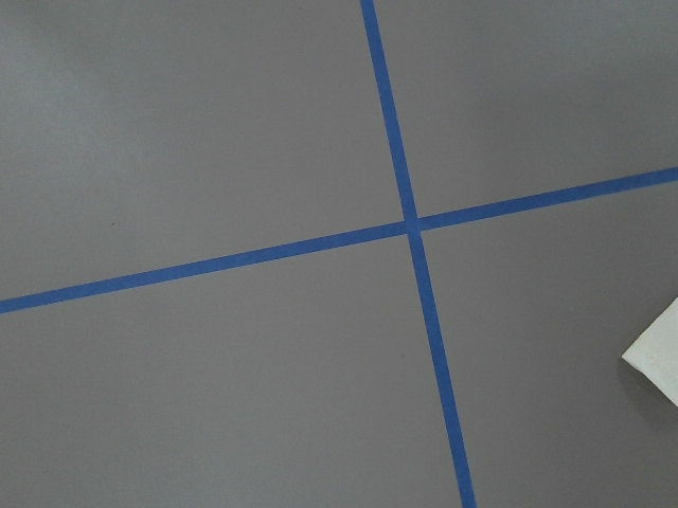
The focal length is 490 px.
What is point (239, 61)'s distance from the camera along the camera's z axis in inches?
14.99

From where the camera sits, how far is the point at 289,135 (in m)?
0.374

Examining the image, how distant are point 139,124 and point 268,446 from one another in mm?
265

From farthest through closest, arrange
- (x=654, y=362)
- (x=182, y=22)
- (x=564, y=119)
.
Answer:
(x=182, y=22)
(x=564, y=119)
(x=654, y=362)

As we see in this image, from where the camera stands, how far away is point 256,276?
14.53 inches

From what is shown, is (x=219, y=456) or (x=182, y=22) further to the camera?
(x=182, y=22)

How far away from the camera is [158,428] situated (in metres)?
0.368

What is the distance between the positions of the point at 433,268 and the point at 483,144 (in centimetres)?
9.8

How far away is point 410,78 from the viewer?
37.0 cm

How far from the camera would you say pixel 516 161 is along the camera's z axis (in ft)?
1.180

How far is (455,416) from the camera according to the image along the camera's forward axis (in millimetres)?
352

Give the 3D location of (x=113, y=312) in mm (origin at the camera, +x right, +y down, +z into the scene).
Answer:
(-172, 43, 376)

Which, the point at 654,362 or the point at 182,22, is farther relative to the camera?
the point at 182,22

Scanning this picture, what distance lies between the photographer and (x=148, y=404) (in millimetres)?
370

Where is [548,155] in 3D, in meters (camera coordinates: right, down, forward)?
(0.152, -0.074, 0.358)

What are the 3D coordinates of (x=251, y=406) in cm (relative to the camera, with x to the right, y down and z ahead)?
(-6.5, 11.1, 36.4)

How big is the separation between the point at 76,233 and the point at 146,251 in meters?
0.058

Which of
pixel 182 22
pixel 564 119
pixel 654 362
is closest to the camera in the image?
pixel 654 362

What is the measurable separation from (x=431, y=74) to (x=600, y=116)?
0.126 metres

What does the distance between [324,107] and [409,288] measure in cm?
15.1

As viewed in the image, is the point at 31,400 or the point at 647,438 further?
the point at 31,400

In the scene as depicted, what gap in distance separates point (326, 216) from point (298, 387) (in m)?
0.128

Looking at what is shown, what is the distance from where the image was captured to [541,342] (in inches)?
13.79
